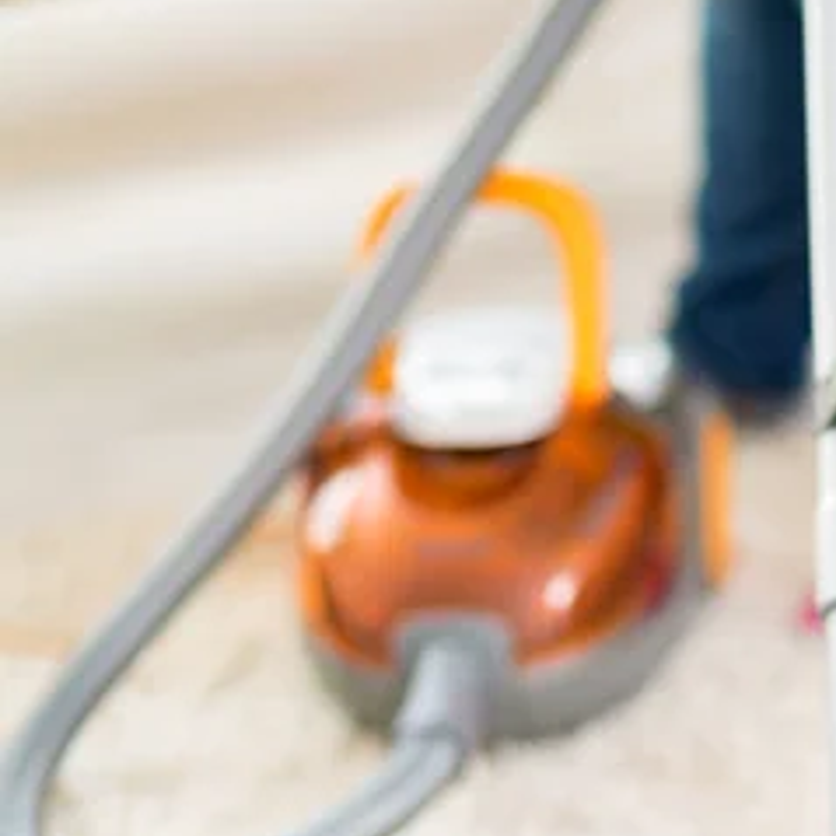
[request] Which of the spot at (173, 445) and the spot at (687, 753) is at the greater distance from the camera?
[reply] spot at (173, 445)
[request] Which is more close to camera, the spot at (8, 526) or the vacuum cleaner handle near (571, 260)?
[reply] vacuum cleaner handle near (571, 260)
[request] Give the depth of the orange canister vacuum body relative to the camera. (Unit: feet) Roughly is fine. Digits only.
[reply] 9
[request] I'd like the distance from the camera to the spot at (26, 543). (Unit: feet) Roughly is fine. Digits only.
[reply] 10
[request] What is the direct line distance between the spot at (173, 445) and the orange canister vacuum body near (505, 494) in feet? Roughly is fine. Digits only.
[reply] 2
